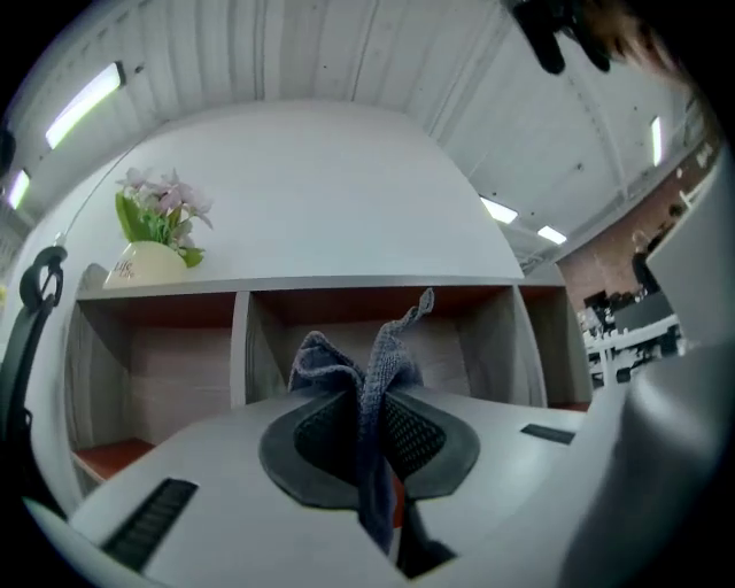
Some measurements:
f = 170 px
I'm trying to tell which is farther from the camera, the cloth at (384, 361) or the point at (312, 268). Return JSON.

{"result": "point at (312, 268)"}

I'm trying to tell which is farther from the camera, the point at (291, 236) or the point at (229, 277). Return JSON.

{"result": "point at (291, 236)"}

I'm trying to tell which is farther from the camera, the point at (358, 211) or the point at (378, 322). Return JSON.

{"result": "point at (358, 211)"}

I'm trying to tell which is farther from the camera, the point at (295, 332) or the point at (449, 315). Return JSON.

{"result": "point at (449, 315)"}

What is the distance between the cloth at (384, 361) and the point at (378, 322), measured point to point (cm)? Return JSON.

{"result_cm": 16.7}

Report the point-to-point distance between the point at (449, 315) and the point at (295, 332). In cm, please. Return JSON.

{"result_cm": 25.7}

